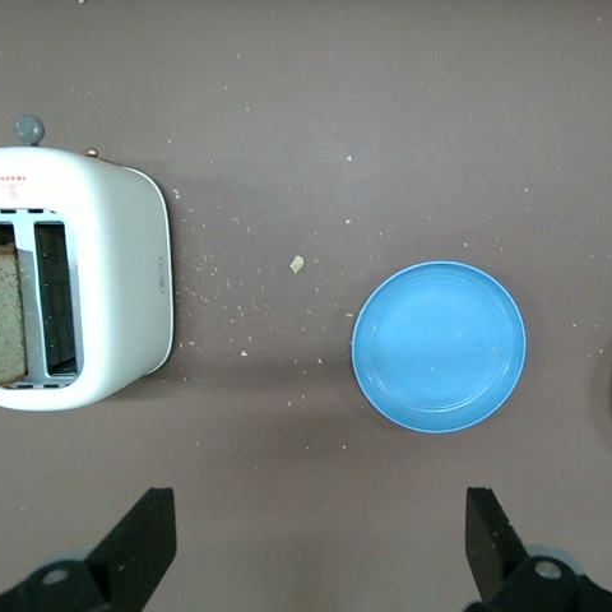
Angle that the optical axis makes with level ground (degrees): 82
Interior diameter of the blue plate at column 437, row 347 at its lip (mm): 187
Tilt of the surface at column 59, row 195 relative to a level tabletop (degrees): 4
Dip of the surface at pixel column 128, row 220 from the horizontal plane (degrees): 88
